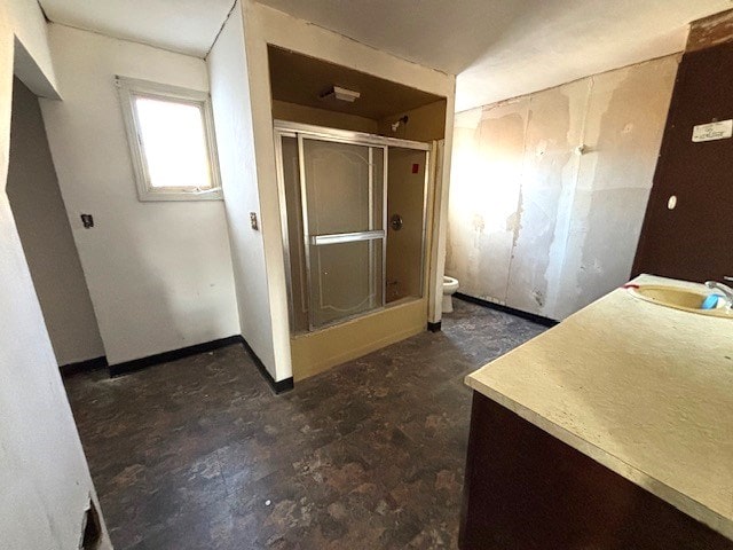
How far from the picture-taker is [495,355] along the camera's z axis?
7.89ft

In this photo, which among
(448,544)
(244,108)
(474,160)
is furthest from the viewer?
(474,160)

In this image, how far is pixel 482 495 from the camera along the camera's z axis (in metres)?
0.80

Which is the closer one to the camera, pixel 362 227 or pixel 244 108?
pixel 244 108

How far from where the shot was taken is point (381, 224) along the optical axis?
2.57 meters

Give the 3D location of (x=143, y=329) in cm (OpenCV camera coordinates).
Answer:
(-167, 41, 216)

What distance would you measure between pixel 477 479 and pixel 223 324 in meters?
2.30

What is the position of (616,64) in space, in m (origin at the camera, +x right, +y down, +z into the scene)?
(1.89, -1.59, 2.16)

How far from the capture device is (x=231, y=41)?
62.0 inches

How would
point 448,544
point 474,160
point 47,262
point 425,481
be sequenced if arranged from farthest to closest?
point 474,160 → point 47,262 → point 425,481 → point 448,544

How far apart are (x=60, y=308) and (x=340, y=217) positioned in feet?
6.86

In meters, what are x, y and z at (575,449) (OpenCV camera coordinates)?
(0.43, 0.36, 0.60)

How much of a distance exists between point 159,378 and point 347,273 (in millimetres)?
1599

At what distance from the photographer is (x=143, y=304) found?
2.13m

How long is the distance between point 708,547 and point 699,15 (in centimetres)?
249

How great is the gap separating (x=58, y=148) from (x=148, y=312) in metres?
1.15

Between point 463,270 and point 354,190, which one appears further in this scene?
point 463,270

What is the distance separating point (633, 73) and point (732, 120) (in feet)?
3.24

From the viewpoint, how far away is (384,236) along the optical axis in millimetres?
2510

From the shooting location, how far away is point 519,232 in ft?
9.76

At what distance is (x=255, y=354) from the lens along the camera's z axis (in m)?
2.24

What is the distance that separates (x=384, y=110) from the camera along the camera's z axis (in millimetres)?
2725
